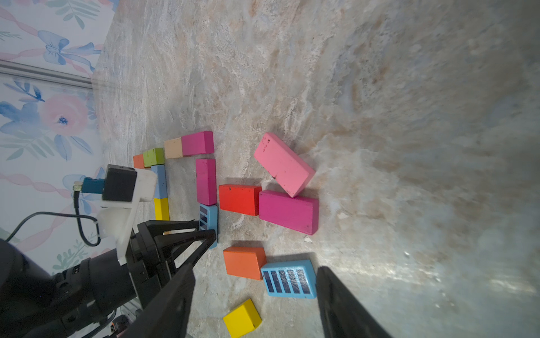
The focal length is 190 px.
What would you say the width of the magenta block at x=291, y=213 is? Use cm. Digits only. 2.9
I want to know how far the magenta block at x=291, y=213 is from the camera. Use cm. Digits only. 18.2
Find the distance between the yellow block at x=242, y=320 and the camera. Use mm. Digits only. 241
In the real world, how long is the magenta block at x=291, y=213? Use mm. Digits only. 63
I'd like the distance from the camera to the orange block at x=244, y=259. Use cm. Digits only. 22.9
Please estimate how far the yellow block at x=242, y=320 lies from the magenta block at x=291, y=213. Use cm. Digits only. 16.1
